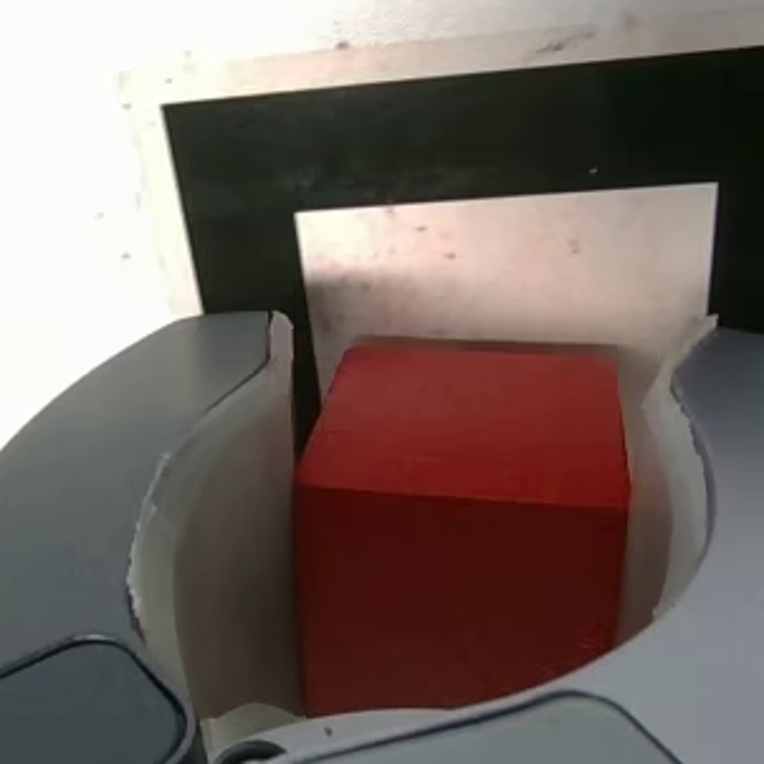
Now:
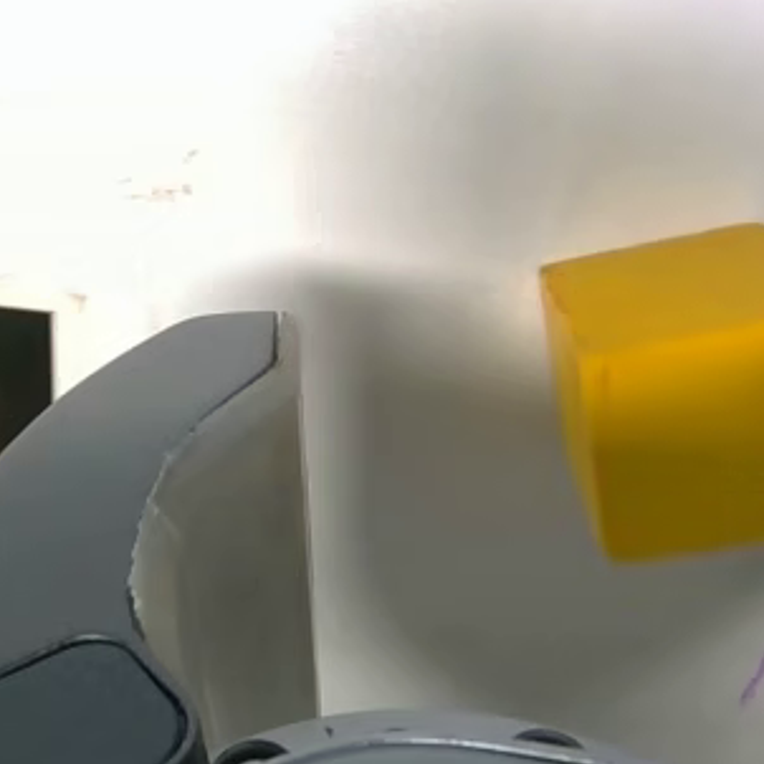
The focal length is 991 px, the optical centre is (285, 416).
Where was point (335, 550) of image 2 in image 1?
out of view
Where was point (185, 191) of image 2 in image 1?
out of view
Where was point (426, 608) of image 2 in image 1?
out of view
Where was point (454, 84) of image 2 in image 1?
out of view
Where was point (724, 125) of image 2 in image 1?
out of view
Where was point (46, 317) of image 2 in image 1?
out of view
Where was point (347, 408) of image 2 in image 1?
out of view
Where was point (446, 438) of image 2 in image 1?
out of view
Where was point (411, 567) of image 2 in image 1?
out of view
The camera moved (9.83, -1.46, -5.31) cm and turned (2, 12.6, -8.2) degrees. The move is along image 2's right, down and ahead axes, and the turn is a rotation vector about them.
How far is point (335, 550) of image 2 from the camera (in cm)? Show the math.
In image 1: out of view, so can't triangulate
Depth ≈ 21.7 cm
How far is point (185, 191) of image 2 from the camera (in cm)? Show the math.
In image 1: out of view, so can't triangulate
Depth ≈ 18.1 cm
